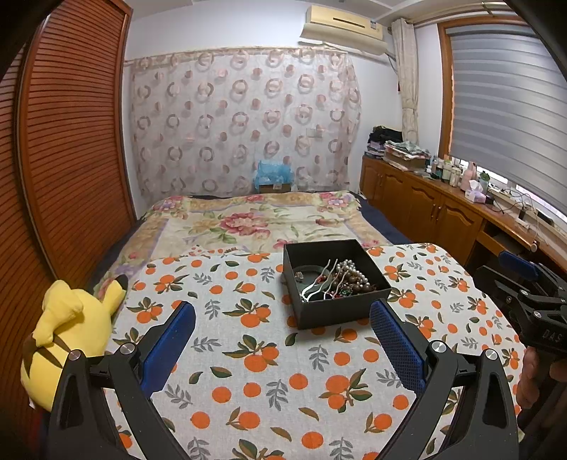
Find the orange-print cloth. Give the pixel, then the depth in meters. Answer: [247, 389], 0.20 metres
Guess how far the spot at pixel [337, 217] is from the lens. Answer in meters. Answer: 1.26 metres.
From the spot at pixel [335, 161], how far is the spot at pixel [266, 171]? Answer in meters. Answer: 0.72 metres.
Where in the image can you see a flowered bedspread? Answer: [247, 223]
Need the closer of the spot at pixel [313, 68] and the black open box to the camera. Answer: The black open box.
